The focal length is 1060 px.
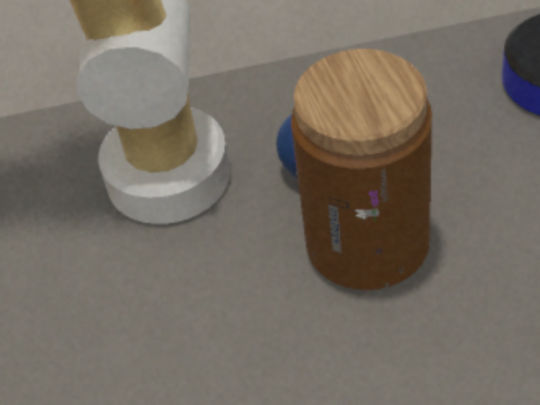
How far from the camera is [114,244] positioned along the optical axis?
27.96 inches

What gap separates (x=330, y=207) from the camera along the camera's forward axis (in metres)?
0.607

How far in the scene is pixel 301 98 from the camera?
23.04 inches

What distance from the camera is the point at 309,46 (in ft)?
4.185

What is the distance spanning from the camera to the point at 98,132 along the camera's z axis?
2.568 ft

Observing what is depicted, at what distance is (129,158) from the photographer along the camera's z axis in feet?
2.310

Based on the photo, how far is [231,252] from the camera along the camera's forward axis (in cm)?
69.5

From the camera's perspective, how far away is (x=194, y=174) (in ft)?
2.285

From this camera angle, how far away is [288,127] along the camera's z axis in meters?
0.701
